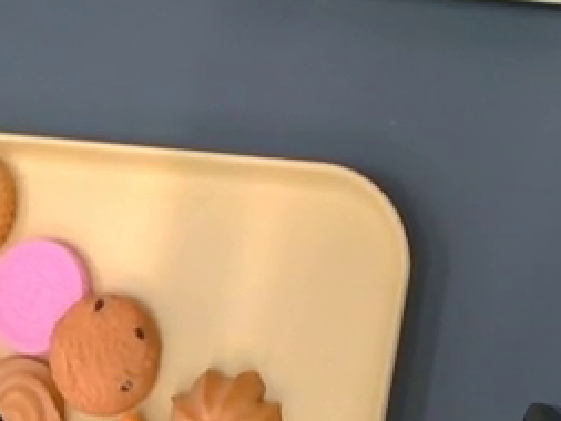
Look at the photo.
Would the robot find the brown round cookie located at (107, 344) too wide for its fingers, which open to 0.07 meters?
no
Picture the camera frozen in place: which way must the brown round cookie move to reach the horizontal centre of the image?
right
